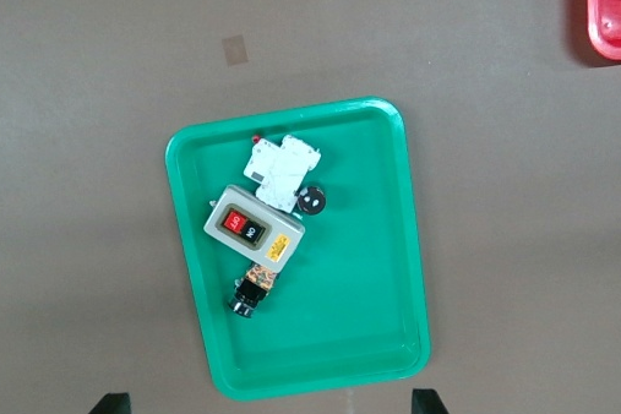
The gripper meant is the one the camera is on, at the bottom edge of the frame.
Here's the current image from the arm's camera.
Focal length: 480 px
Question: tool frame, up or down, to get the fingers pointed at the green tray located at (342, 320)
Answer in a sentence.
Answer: In the end effector's frame, pointing straight at the green tray located at (342, 320) requires the gripper to move down.

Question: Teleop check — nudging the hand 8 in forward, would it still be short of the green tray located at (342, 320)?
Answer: Yes.

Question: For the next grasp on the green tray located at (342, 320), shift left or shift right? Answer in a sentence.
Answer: With respect to the fingers, the green tray located at (342, 320) is located on the right.

